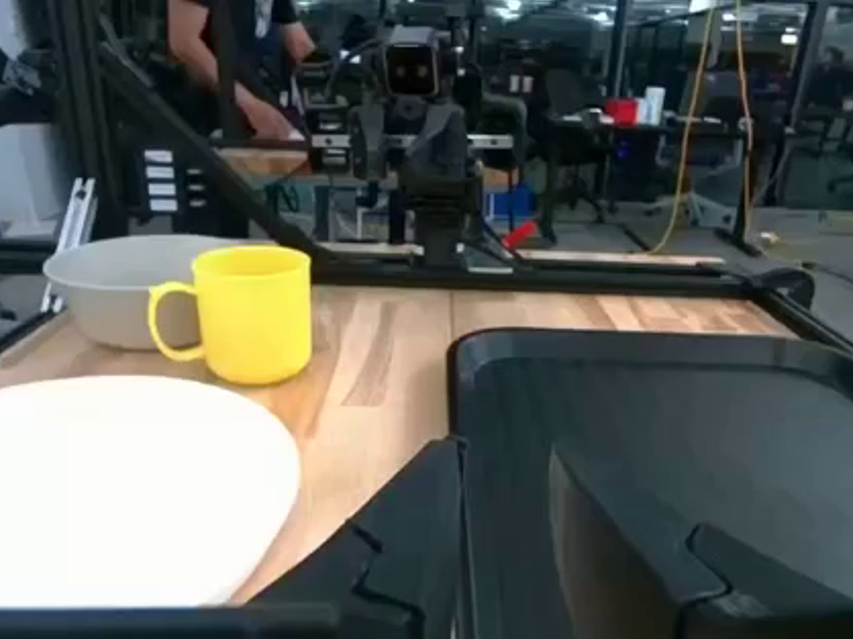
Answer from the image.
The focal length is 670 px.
(1) Would the test x < width / 2 evaluate to true for the mug?
Solution: yes
(2) Sliding the mug straight sideways out of the frame, which way is the shorter trip, left or right?
Solution: left
